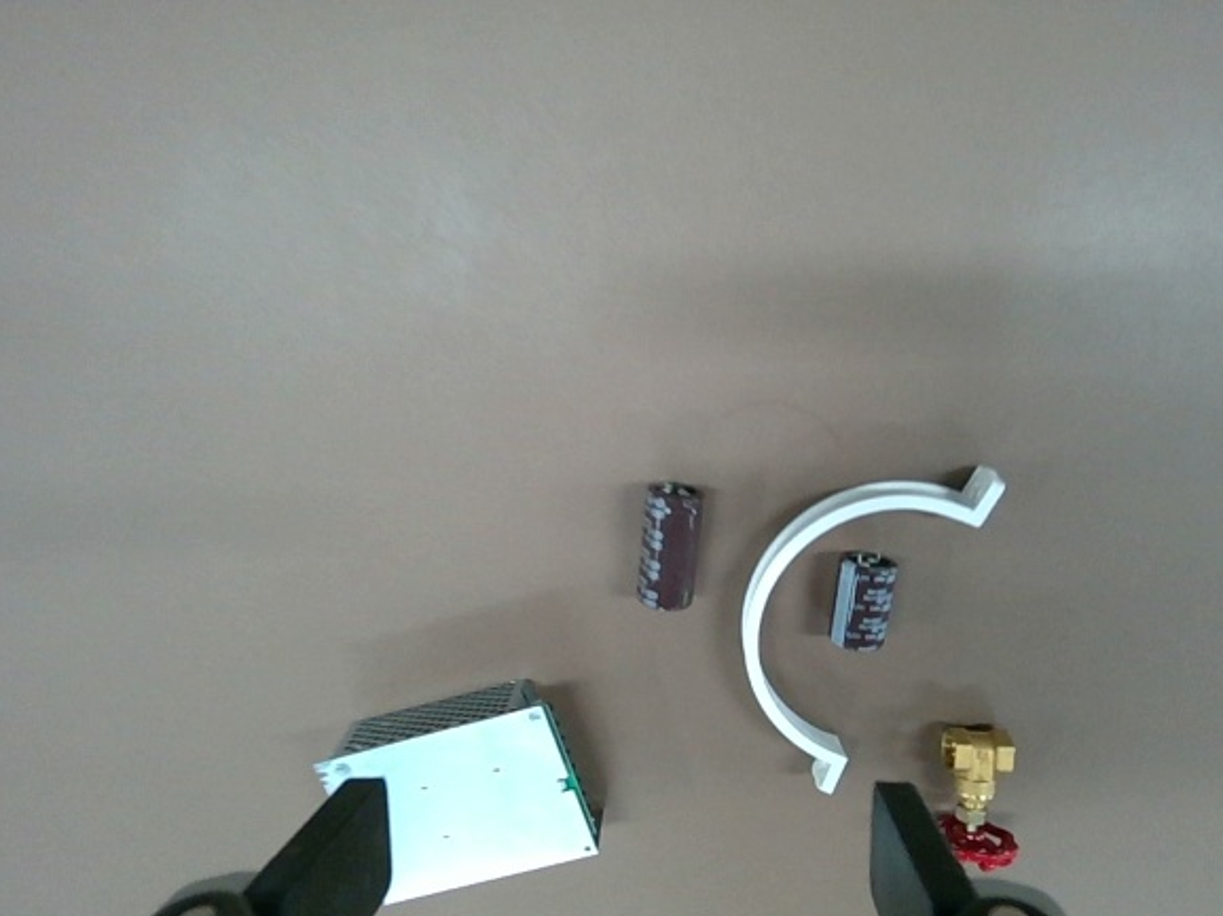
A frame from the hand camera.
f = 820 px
If I put my fingers on the left side of the curved white clip located at column 968, row 506, from the camera's view, are they between the curved white clip located at column 968, row 506 and the capacitor located at column 671, row 519?
yes
Suppose the capacitor located at column 671, row 519 gets towed away from the curved white clip located at column 968, row 506. Which side of the capacitor located at column 671, row 519 is at the back, left or right?
right
